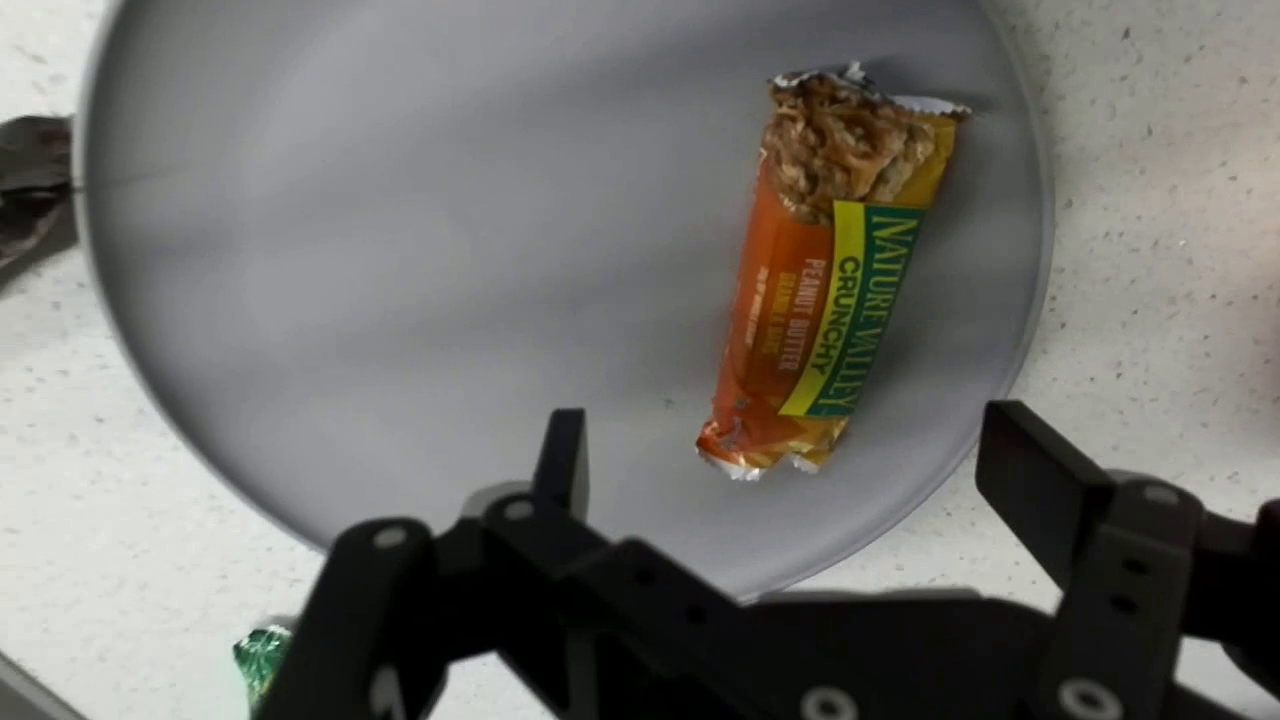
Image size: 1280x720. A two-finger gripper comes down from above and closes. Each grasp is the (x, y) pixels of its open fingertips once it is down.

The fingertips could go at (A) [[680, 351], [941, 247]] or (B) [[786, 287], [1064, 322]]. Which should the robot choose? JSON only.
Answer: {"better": "A", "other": "finger_hits_object"}

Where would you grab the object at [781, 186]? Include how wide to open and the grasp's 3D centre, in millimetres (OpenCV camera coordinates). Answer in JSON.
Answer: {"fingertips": [[696, 278], [907, 313]], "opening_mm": 65, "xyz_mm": [47, -16, 217]}

